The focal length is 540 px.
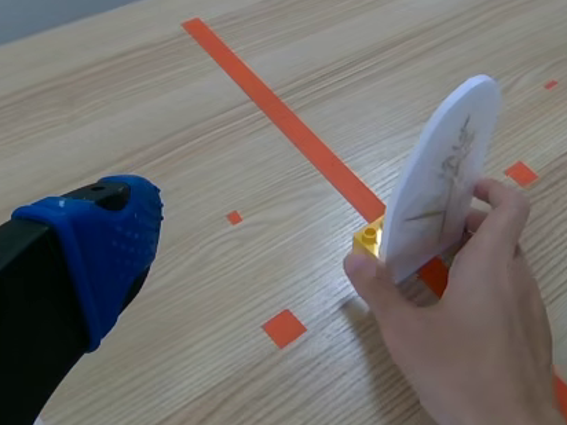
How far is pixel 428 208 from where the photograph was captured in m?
0.299

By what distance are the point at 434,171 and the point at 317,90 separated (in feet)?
0.700

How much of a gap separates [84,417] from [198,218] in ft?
0.461

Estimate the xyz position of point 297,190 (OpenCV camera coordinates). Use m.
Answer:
(0.011, -0.016, 0.398)

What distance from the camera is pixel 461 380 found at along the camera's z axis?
0.808 feet

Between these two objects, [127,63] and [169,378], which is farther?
[127,63]

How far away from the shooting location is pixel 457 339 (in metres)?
0.255

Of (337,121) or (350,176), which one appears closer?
(350,176)

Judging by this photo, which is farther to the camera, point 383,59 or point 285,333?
point 383,59

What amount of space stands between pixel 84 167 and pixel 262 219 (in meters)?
0.145

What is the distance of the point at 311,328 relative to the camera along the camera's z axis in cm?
33.2

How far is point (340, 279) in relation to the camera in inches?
13.81

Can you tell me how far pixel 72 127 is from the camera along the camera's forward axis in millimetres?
448

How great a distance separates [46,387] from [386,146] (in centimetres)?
36.1

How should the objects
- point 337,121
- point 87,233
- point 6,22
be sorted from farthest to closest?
point 6,22 → point 337,121 → point 87,233

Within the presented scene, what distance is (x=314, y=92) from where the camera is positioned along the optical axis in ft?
1.523

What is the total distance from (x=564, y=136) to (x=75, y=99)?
1.347 feet

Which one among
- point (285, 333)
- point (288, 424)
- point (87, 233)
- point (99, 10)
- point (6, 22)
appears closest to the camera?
point (87, 233)

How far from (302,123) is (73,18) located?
1.096m

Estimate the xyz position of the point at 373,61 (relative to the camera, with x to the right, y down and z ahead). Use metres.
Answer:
(0.084, -0.141, 0.490)

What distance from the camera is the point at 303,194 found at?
39.5cm

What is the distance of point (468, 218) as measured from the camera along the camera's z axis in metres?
0.347

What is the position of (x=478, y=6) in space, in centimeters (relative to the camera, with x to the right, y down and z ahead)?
(20.5, -21.8, 54.1)
